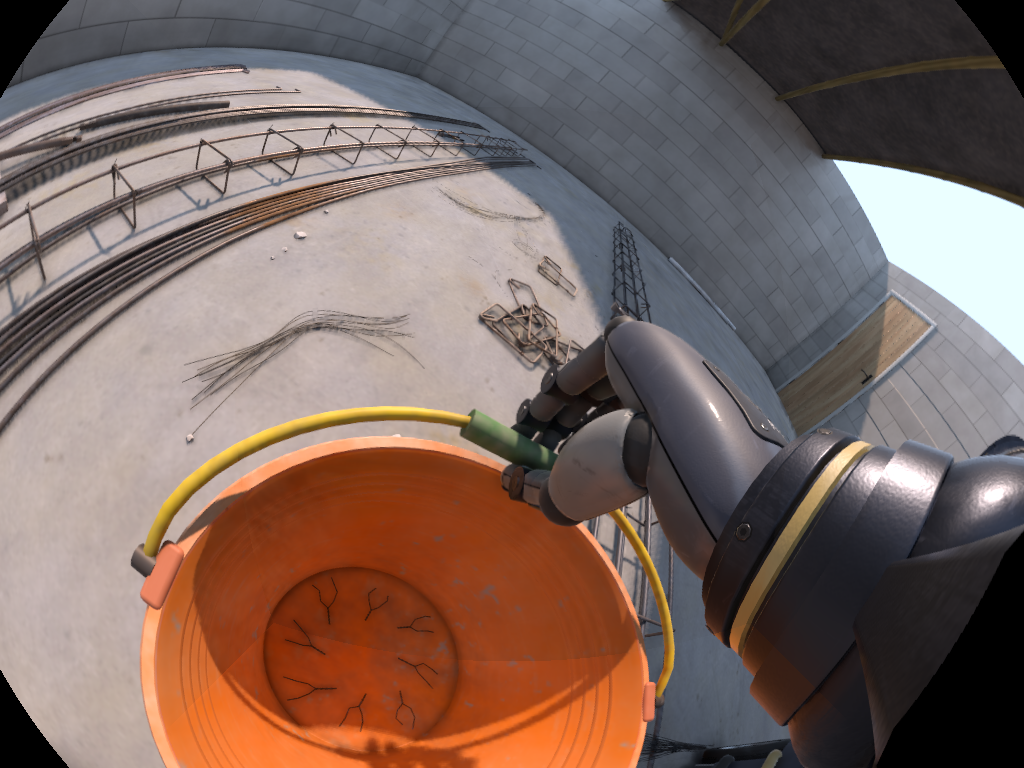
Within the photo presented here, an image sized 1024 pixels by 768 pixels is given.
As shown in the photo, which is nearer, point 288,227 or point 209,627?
point 209,627

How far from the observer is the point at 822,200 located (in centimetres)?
244.2

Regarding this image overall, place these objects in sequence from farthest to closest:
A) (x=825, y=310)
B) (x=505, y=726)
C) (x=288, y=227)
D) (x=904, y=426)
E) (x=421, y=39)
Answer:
(x=825, y=310) → (x=421, y=39) → (x=904, y=426) → (x=288, y=227) → (x=505, y=726)

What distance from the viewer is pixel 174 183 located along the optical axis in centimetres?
35.3

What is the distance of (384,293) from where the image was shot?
1.778 ft

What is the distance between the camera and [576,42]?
2.341m

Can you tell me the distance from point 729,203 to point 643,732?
4.147 m

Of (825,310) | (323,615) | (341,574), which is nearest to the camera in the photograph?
(323,615)

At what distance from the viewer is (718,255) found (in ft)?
10.745

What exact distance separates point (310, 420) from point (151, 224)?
23.01 inches

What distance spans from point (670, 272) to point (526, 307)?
2.618 metres

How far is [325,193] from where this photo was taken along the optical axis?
0.600 meters

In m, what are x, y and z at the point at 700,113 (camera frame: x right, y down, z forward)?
(1.896, -2.721, 2.457)

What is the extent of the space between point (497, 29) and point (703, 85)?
7.262 feet

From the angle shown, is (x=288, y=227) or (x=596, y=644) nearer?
(x=596, y=644)

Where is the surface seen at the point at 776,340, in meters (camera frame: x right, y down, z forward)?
(3.331, -0.548, 3.561)

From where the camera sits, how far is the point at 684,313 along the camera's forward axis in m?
2.006

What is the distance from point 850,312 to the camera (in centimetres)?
280.3

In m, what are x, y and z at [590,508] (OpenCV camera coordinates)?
(0.026, 0.041, 0.109)

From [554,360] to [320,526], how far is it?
22.14 inches

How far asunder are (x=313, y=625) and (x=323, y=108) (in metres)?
1.428

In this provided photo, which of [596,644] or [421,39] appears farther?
[421,39]

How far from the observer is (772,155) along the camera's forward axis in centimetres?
242.2
